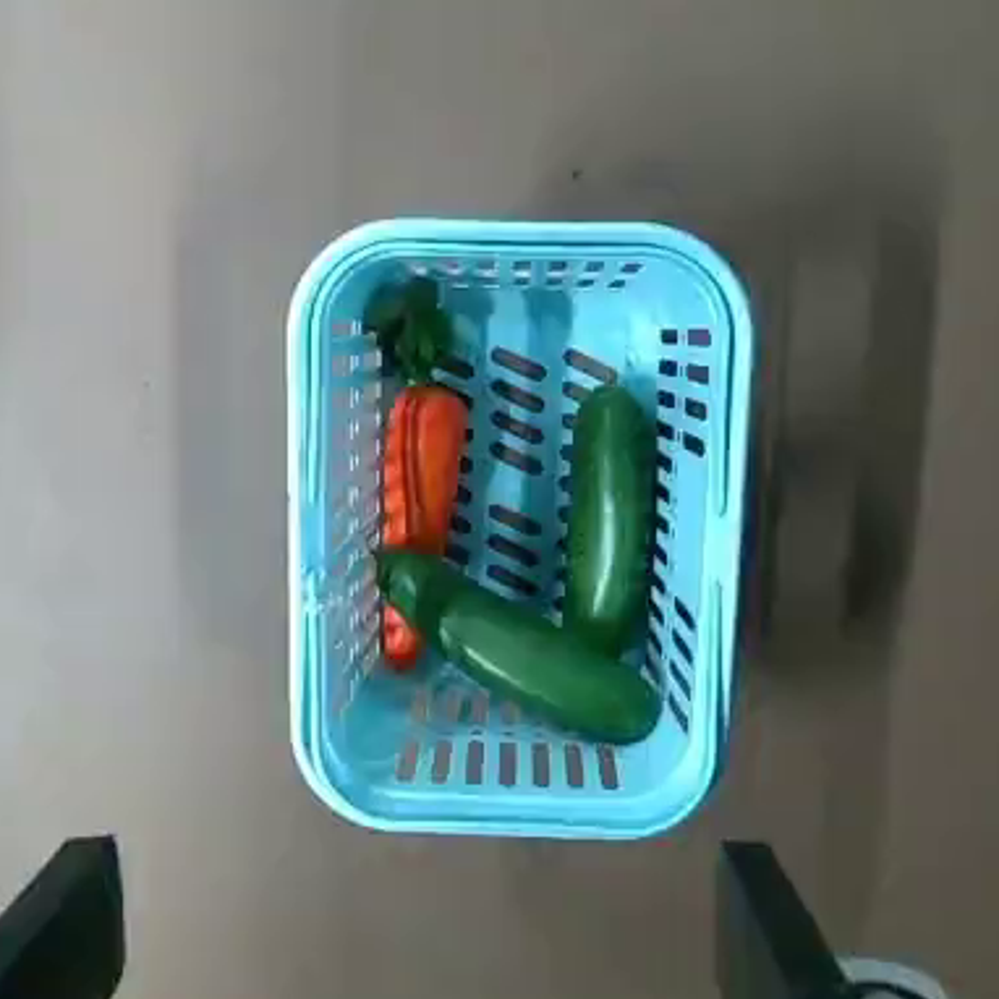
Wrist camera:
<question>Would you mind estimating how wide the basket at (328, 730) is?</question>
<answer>20.0 centimeters</answer>
